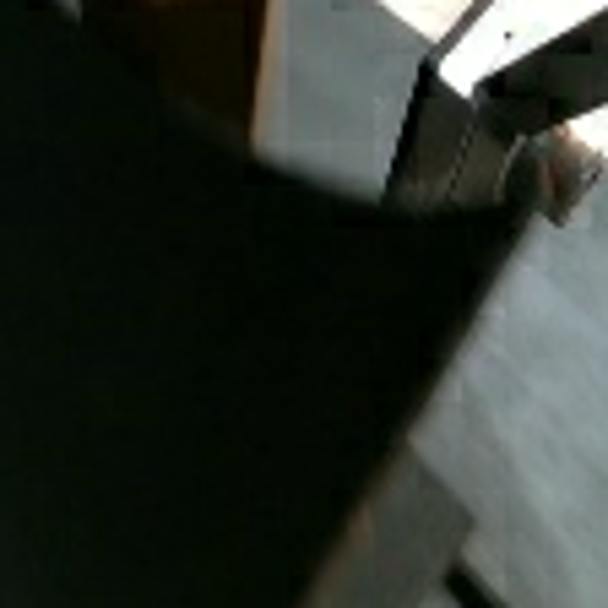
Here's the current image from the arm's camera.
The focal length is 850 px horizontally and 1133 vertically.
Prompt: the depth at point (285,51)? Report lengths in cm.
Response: Roughly 45.1cm

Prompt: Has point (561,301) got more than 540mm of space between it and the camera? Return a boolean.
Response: False

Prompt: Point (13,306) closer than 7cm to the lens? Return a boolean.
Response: False

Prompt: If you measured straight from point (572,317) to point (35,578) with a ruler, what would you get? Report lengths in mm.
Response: Roughly 313mm

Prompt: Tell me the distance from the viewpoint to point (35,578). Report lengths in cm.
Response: Roughly 11.2cm

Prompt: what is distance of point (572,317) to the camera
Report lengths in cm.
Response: Roughly 38.7cm

